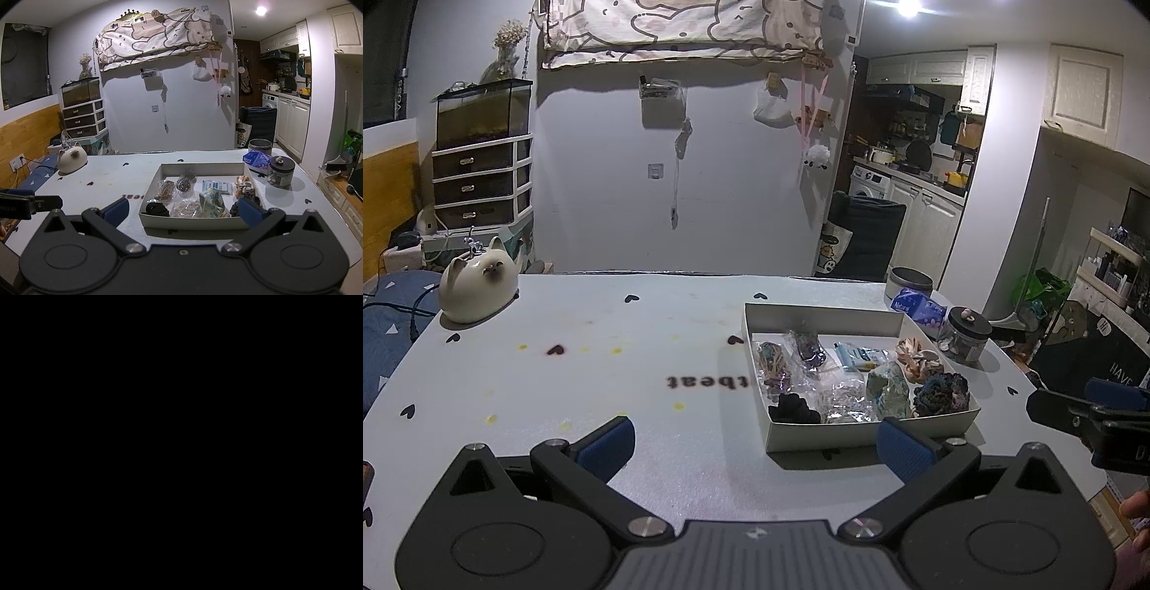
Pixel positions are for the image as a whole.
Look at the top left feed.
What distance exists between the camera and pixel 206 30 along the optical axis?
1006mm

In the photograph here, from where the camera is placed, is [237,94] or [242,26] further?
[242,26]

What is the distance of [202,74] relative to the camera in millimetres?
1225

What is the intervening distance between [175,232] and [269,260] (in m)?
0.399

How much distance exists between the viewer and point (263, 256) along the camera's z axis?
4.7cm

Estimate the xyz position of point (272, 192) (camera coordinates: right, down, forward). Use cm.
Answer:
(29.5, 11.7, 50.7)

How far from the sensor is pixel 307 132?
169.7cm

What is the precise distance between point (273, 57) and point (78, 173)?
3.251 metres

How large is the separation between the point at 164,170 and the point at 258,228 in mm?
593

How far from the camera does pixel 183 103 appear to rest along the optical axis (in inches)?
52.83

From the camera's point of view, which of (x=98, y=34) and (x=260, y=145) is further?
(x=98, y=34)

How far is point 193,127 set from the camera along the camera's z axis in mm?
1424

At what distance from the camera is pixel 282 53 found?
2.151m

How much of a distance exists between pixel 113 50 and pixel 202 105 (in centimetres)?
90.5

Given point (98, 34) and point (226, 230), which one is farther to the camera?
point (98, 34)

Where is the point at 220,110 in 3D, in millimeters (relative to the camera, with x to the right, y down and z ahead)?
(293, -394, 1349)

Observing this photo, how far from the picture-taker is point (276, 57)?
2.265 metres
